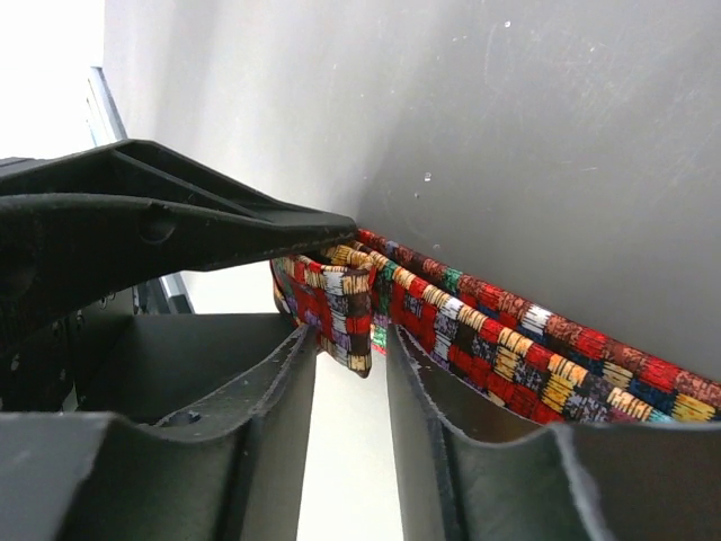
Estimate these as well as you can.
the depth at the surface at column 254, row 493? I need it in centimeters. Maybe 6.5 centimeters.
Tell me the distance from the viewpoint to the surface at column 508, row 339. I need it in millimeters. It's 107 millimeters away.
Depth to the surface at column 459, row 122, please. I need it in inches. Its depth is about 4.9 inches.
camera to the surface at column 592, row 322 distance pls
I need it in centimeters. That's 10.3 centimeters.
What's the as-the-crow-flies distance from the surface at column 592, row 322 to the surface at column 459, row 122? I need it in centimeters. I'd say 6.5 centimeters.
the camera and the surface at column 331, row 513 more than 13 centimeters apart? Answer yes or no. yes
